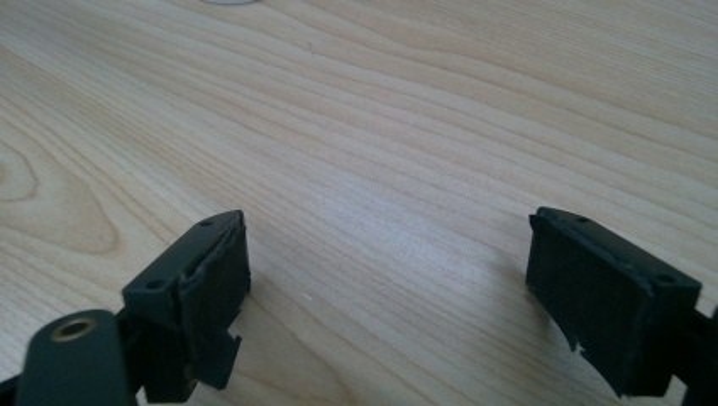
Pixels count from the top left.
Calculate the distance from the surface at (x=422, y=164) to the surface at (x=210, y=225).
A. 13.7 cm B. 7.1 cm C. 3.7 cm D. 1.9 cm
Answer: B. 7.1 cm
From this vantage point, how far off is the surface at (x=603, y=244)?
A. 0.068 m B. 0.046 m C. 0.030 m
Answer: A. 0.068 m
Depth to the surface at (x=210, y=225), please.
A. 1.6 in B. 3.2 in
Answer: B. 3.2 in
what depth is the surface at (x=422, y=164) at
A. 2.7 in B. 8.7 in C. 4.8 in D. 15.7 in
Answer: C. 4.8 in
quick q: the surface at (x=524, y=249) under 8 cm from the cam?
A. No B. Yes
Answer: A. No
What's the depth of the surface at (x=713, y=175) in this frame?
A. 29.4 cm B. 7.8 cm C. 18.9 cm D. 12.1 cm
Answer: D. 12.1 cm
